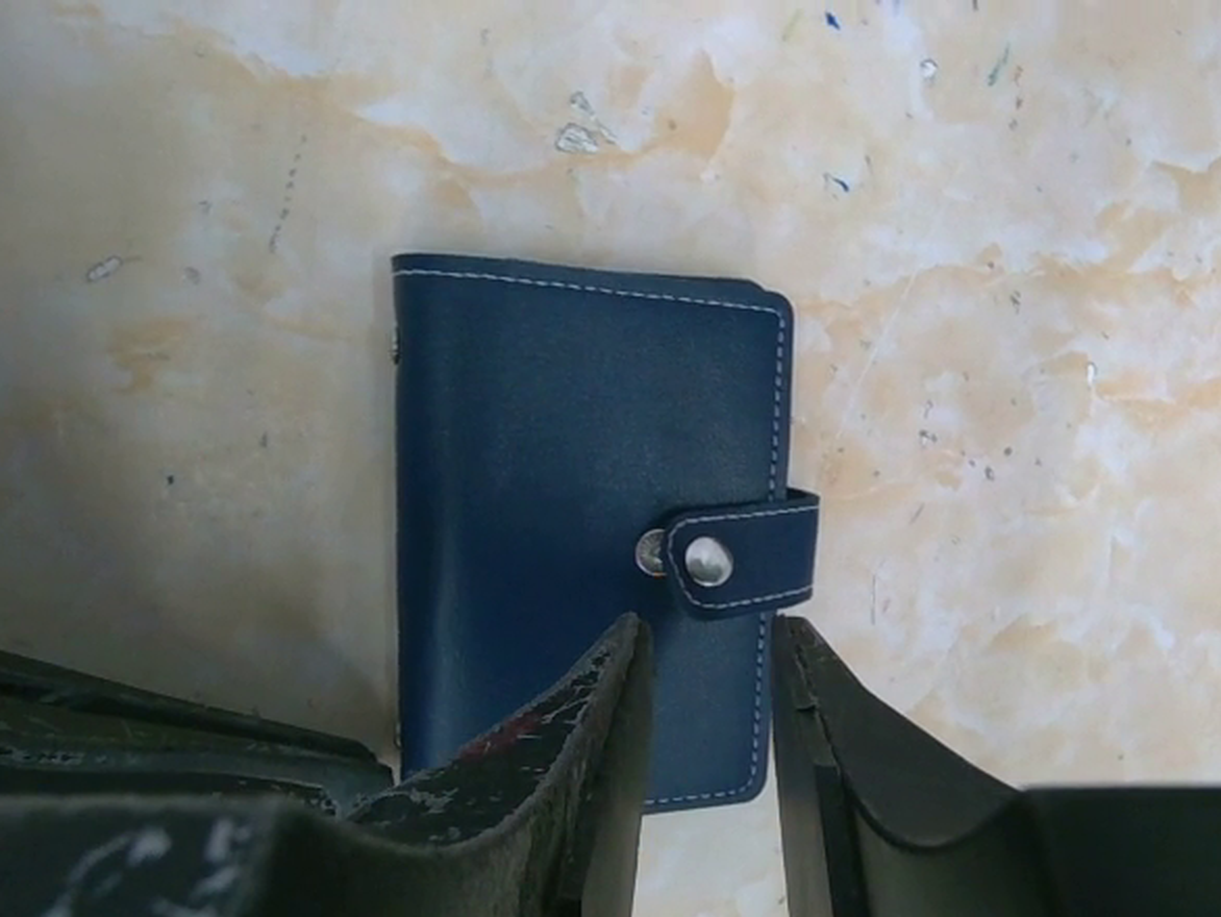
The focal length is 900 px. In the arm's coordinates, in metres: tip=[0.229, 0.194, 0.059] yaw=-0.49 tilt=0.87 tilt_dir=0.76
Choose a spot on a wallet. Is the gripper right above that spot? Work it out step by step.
Wallet: at (599, 505)
Spot straight below the gripper: (671, 605)
Error right in the image ≈ -0.012 m
Error up in the image ≈ 0.018 m
Image right, in the arm's axes = (cos(yaw), sin(yaw)) = (cos(-0.49), sin(-0.49)) = (0.882, -0.471)
Image up, in the arm's axes = (-sin(yaw), cos(yaw)) = (0.471, 0.882)
Move = error right × image right + error up × image up = -0.012 × (0.882, -0.471) + 0.018 × (0.471, 0.882) = (-0.002, 0.022) m
Target = tip + move = (0.229, 0.194) + (-0.002, 0.022) = (0.227, 0.216) m
Length of the move = √((-0.002)² + 0.022²) = 0.022 m
Lined up (within 0.02 m)? 0.022 ≥ 0.02, so no
